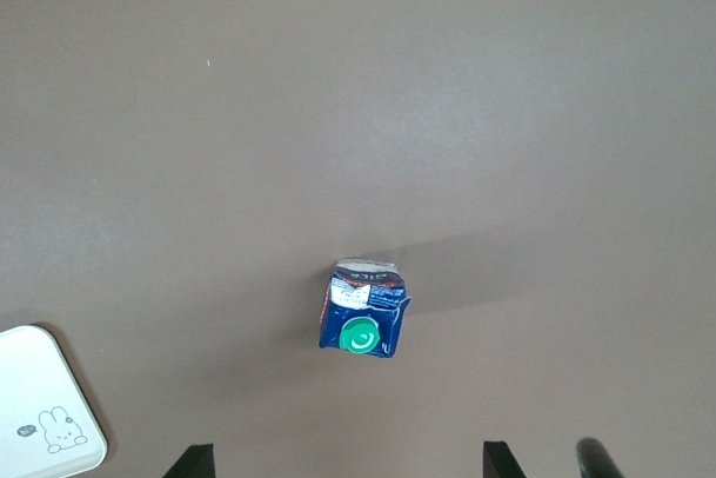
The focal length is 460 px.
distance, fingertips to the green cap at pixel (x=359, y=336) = 0.228 meters
